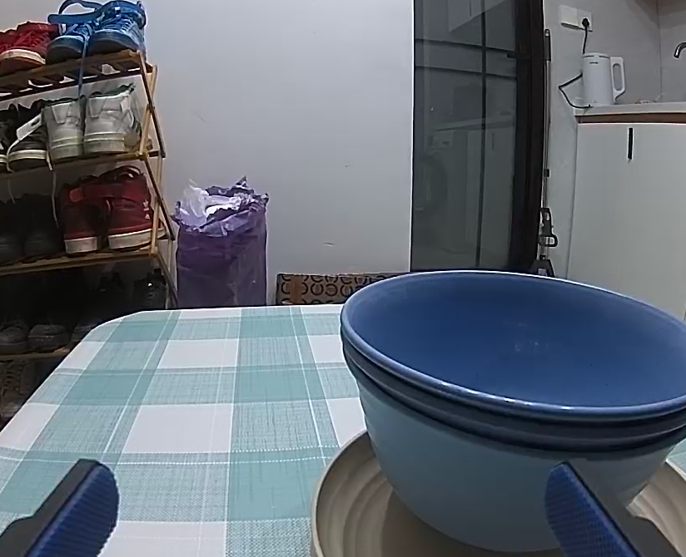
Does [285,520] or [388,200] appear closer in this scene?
[285,520]

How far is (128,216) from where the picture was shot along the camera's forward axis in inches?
40.12

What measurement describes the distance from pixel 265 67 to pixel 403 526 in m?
1.217

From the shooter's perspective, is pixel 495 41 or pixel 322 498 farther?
pixel 495 41

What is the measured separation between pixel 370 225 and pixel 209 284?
514 mm

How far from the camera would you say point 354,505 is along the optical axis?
23.1 centimetres

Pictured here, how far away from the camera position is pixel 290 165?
50.97 inches

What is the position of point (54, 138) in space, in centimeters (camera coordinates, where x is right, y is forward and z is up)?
(-59.6, 91.7, 30.2)

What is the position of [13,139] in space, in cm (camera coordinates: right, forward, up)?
(-72.4, 93.5, 32.3)

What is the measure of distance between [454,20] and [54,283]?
5.802 ft

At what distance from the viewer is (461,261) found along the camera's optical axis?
85.06 inches

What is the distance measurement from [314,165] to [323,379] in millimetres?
946

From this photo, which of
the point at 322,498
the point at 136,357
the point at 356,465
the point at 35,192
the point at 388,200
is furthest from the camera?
the point at 388,200

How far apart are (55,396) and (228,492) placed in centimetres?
21.0

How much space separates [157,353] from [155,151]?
0.842 meters

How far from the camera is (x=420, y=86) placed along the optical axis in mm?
1941

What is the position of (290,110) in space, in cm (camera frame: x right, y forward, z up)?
(-13.3, 126.1, 43.2)

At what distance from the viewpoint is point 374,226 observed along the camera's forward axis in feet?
4.494

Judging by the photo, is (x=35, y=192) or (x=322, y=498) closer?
(x=322, y=498)

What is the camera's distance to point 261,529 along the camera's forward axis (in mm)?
248

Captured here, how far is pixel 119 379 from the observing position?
0.424 metres

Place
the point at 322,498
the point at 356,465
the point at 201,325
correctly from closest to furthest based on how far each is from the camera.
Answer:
1. the point at 322,498
2. the point at 356,465
3. the point at 201,325

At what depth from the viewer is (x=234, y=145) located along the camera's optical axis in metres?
1.260
